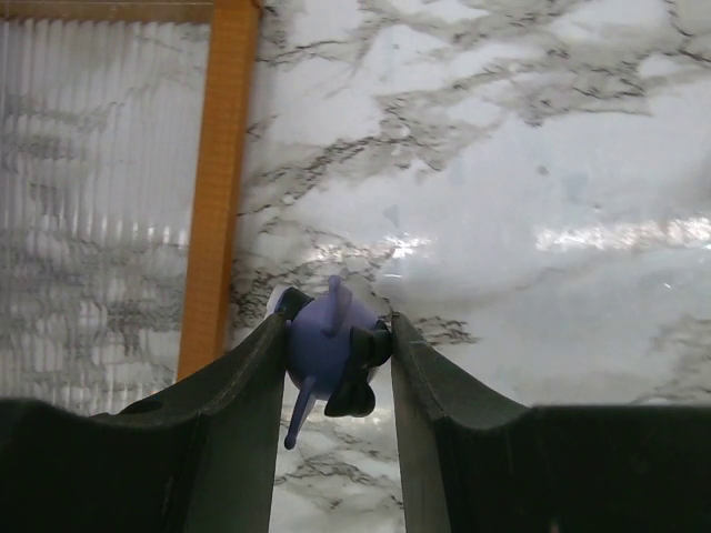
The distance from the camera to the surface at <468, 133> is 199 mm.
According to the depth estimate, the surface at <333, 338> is 137 mm from the camera.
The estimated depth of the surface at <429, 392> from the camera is 82 mm.
